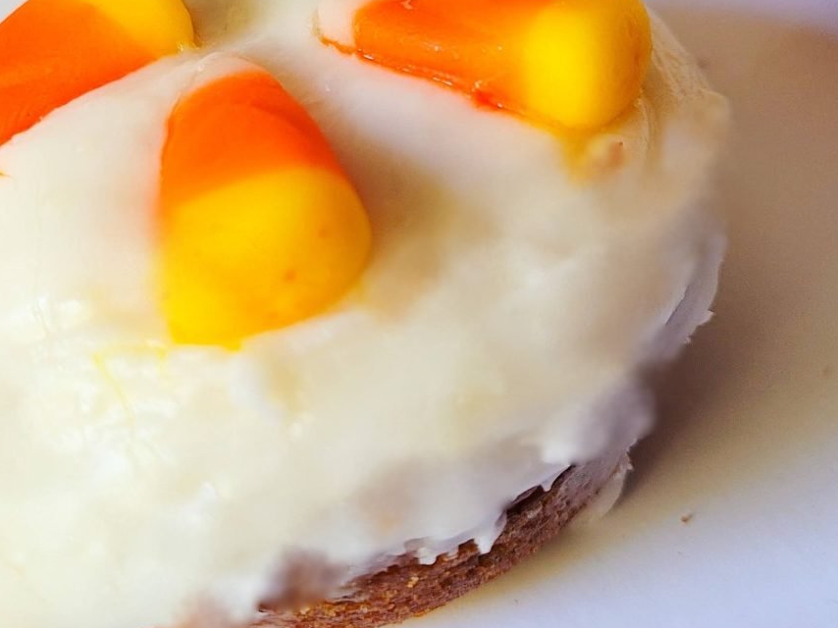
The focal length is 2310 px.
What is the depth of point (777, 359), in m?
0.171
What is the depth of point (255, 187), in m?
0.143
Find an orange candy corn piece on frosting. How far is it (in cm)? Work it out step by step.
Location: (505, 41)
Endpoints: (320, 14), (649, 62)
Span in pixels = √((649 - 320)² + (62 - 14)²) = 332 px
Actual span ≈ 2.2 cm
Distance = focal length × actual span / span in pixels = 2310 × 2.2 / 332 = 15.3 cm
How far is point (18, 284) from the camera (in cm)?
15.1
